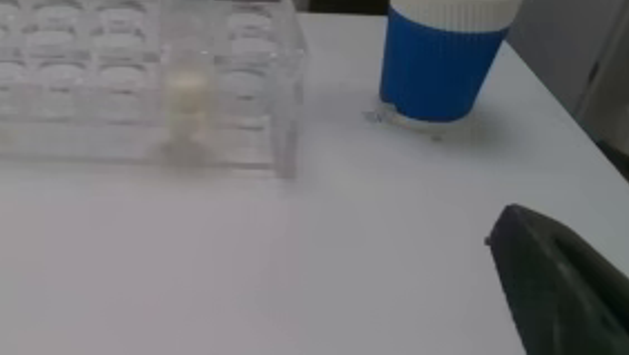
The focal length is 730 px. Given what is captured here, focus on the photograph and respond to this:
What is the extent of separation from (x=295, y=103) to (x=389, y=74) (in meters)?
0.103

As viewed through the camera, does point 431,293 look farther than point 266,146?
No

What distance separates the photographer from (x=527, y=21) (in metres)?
1.674

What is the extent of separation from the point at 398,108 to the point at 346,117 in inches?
1.26

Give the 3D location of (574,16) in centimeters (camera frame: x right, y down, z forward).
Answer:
(50.8, -31.8, 165.0)

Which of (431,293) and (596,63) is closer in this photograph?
(431,293)

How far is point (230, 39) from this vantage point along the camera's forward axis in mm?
423

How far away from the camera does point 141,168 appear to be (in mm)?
407

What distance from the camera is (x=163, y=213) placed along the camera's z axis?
0.376m

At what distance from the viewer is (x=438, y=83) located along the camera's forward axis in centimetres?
46.9

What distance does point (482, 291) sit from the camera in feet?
1.206

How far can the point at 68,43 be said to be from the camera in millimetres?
389

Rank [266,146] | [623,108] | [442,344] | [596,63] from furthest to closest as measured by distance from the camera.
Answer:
[623,108] > [596,63] > [266,146] > [442,344]

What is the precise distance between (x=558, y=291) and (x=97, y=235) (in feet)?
0.920

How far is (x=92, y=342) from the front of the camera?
0.964 ft

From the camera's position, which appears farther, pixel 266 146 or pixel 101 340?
pixel 266 146

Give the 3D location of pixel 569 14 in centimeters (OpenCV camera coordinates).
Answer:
(50.1, -32.3, 165.3)

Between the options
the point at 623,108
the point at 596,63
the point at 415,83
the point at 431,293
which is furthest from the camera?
the point at 623,108

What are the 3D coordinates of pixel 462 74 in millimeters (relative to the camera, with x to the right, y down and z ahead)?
(84, -59, 466)

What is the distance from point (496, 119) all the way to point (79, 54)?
0.278m

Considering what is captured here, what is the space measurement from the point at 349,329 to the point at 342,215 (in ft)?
0.281

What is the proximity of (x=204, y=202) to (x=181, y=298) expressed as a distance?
0.251 feet

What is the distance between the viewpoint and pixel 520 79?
22.65 inches
